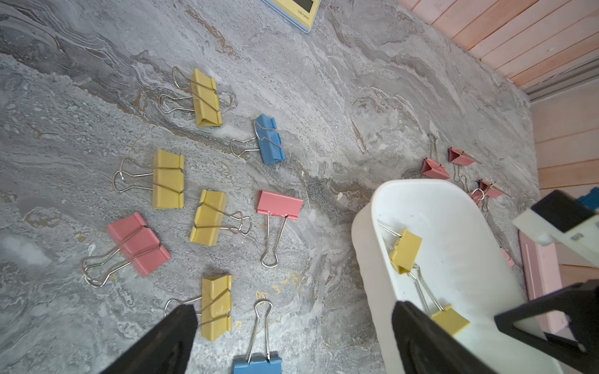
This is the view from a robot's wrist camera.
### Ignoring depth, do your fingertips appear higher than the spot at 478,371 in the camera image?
Yes.

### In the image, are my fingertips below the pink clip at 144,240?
Yes.

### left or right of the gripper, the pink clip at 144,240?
Relative to the gripper, the pink clip at 144,240 is on the left.

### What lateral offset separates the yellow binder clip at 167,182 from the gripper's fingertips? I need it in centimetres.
Lining my fingers up with the yellow binder clip at 167,182 takes a sideways move of 12 cm to the left.

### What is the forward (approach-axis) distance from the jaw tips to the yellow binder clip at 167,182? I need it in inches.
Depth-wise, along the approach, the yellow binder clip at 167,182 lies in front of the fingers by 5 in.

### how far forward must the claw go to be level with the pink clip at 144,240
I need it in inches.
Along the gripper's pointing direction, the pink clip at 144,240 lies ahead of the fingertips by 3 in.

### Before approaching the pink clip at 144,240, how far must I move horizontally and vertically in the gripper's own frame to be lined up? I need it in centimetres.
In the gripper frame, pointing the fingers straight at the pink clip at 144,240 calls for a shift of 13 cm to the left and 3 cm down.

